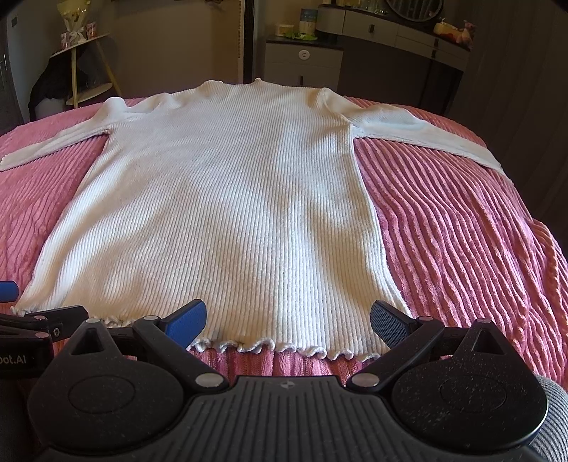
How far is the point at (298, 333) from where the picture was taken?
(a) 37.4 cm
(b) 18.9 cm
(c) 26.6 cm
(b)
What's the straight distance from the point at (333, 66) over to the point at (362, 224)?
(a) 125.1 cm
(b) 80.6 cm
(a)
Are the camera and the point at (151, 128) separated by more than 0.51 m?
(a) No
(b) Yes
(a)
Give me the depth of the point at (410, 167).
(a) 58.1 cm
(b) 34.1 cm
(b)
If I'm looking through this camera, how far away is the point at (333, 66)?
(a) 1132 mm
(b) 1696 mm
(a)
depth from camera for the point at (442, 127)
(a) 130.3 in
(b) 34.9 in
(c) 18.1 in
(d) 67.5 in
(c)
